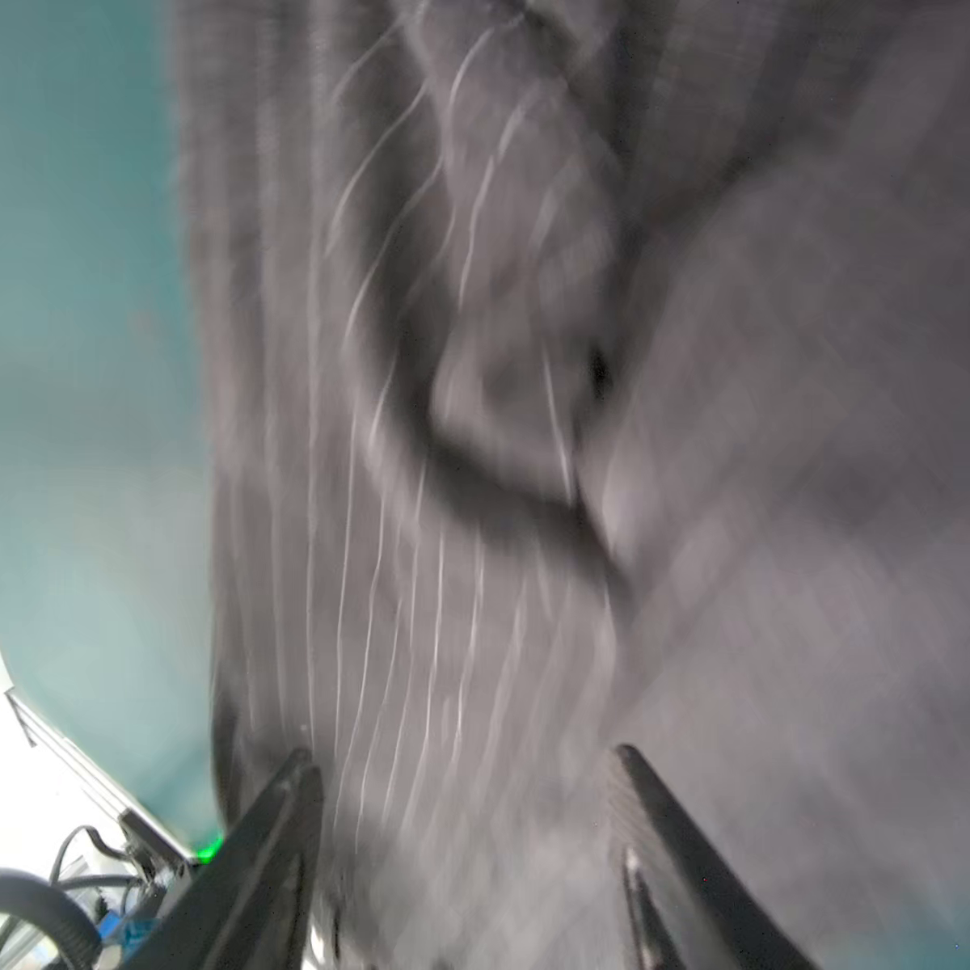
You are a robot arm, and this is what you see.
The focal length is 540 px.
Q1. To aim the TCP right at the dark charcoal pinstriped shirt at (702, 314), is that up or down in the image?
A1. Up.

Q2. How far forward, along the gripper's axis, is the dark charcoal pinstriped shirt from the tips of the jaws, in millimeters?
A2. 48 mm.

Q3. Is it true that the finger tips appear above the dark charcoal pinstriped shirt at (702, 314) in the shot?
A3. No.

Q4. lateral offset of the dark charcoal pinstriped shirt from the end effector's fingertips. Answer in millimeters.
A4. Right 53 mm.

